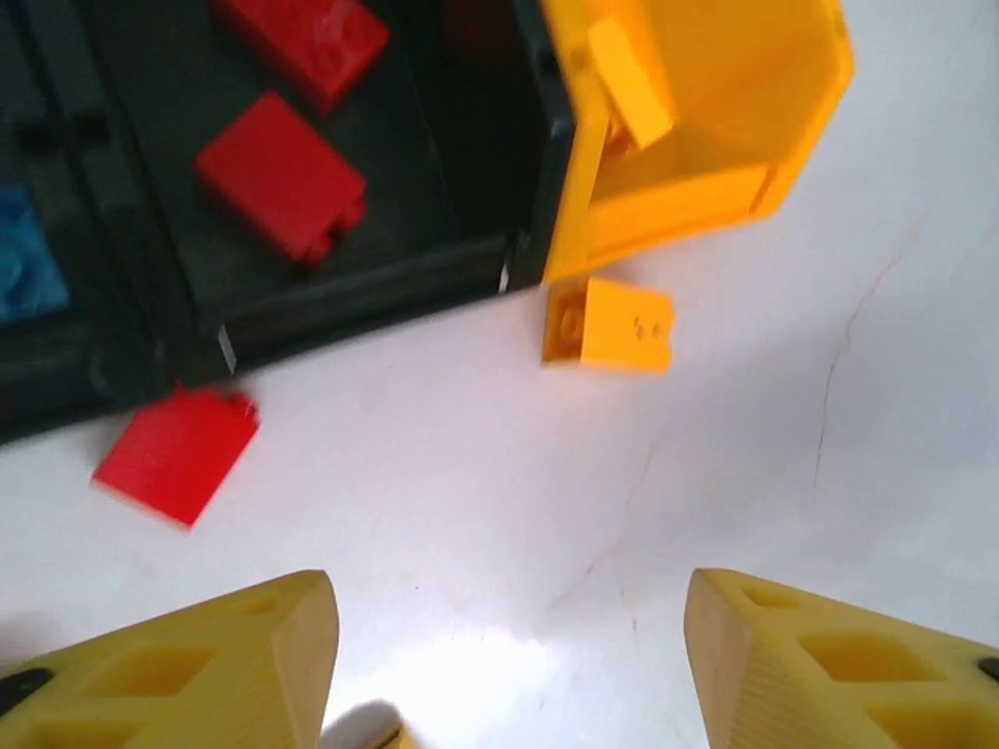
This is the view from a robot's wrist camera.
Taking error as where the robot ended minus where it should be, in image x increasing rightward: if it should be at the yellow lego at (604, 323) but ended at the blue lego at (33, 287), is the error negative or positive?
negative
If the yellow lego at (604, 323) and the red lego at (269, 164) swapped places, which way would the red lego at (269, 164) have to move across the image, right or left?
right
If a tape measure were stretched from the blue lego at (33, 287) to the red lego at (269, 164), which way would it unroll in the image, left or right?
right
